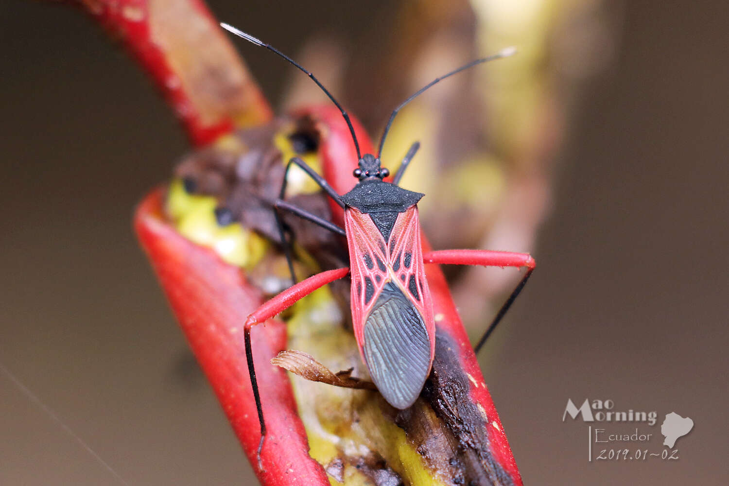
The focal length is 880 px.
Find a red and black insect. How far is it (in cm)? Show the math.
Position in the image: (381, 266)
Endpoints: (314, 77), (399, 406)
Apparent size = sqrt((399 - 314)^2 + (406 - 77)^2) = 340 px
Real size ≈ 2.7 cm
Depth = focal length * real size / apparent size = 880 * 2.7 / 340 = 7.0 cm
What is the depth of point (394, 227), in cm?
7.6
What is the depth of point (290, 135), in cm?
7.3
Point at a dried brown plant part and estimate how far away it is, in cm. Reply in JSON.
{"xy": [319, 371], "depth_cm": 6.1}
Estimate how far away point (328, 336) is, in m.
0.067
